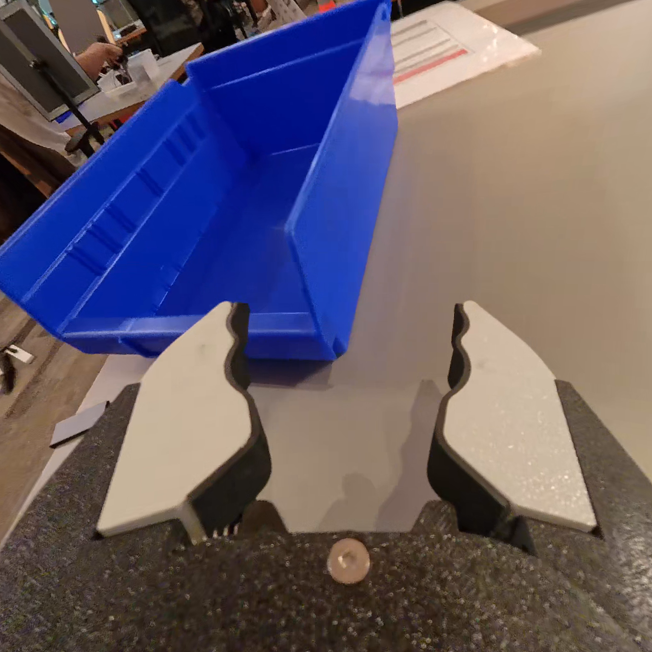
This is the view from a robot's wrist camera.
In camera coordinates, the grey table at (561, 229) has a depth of 20.5 cm.
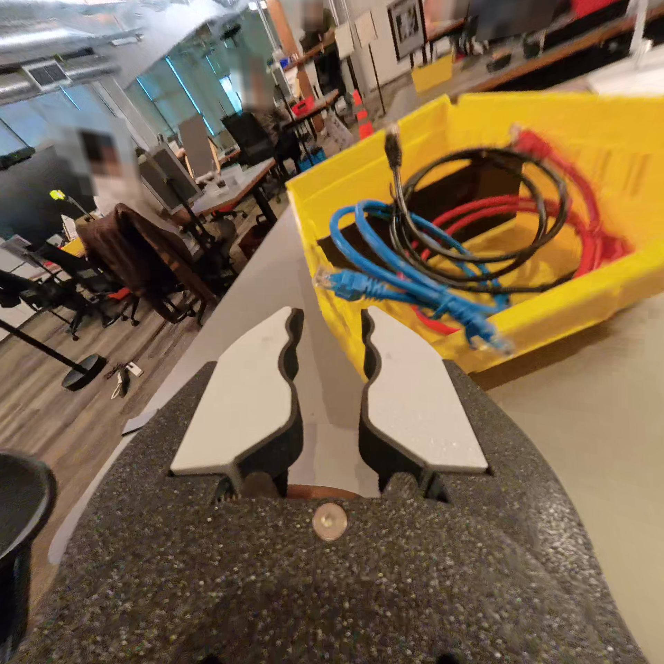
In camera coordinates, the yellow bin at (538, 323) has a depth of 14.2 cm.
